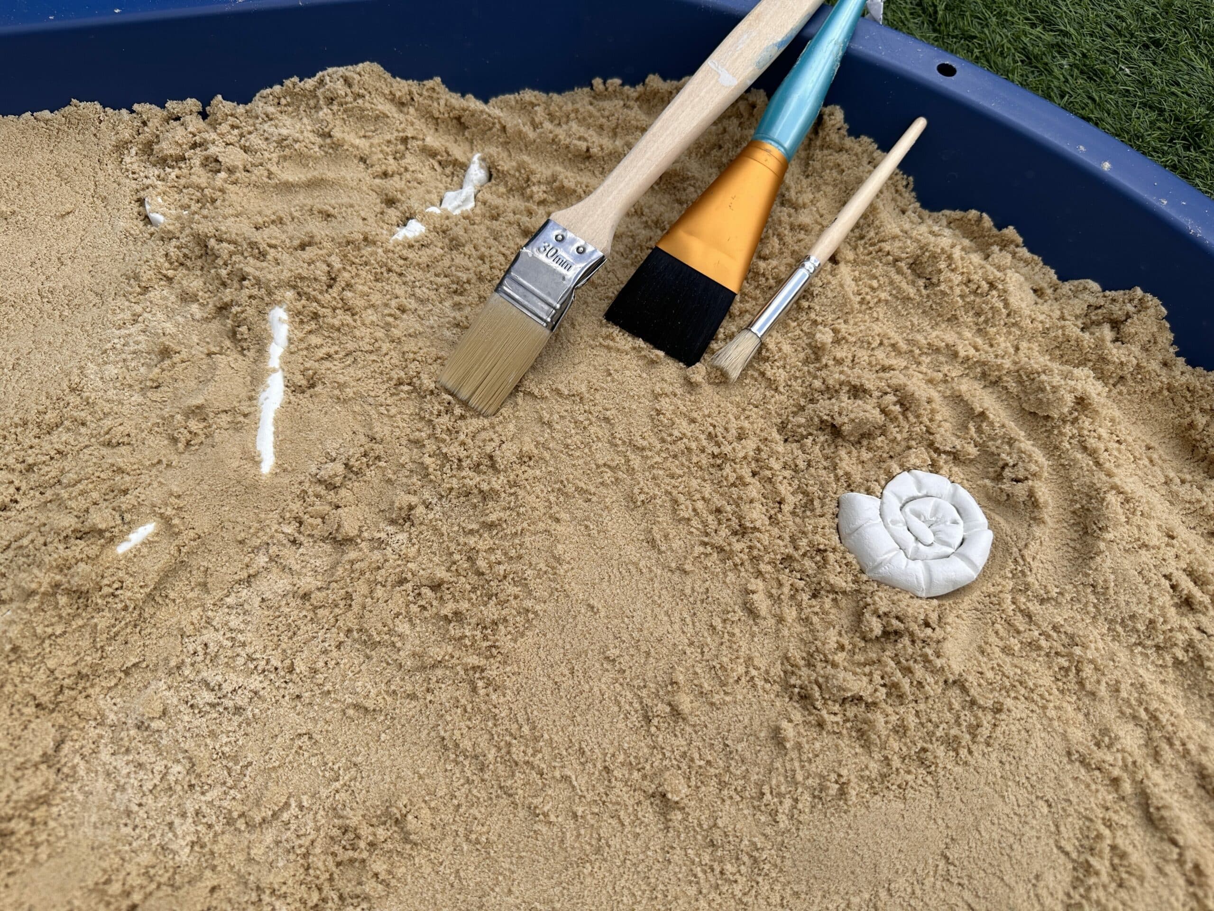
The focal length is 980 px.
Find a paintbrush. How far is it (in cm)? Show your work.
Location: (813, 260)
Opposite edges: (724, 372), (923, 119)
Span in pixels = √((923 − 724)² + (372 − 119)²) = 322 px
Physical span ≈ 13.5 cm
Distance from the camera = focal length × physical span ÷ span in pixels = 980 × 13.5 ÷ 322 = 41.1 cm
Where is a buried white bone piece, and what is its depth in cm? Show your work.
Location: (917, 534)
Opposite edges: (839, 517), (989, 549)
Span in pixels = √((989 − 839)² + (549 − 517)²) = 153 px
Physical span ≈ 5.8 cm
Distance from the camera = focal length × physical span ÷ span in pixels = 980 × 5.8 ÷ 153 = 37.2 cm
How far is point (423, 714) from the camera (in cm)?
35.6
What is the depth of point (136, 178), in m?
0.44
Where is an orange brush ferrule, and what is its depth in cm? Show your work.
Location: (729, 218)
Opposite edges: (696, 270), (774, 146)
Span in pixels = √((774 − 696)² + (270 − 146)²) = 146 px
Physical span ≈ 6.2 cm
Distance from the camera = focal length × physical span ÷ span in pixels = 980 × 6.2 ÷ 146 = 41.6 cm
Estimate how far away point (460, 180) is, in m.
0.45
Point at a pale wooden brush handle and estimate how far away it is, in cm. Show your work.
Location: (865, 194)
Opposite edges: (816, 259), (924, 118)
Span in pixels = √((924 − 816)² + (259 − 118)²) = 178 px
Physical span ≈ 7.7 cm
Distance from the camera = focal length × physical span ÷ span in pixels = 980 × 7.7 ÷ 178 = 42.4 cm
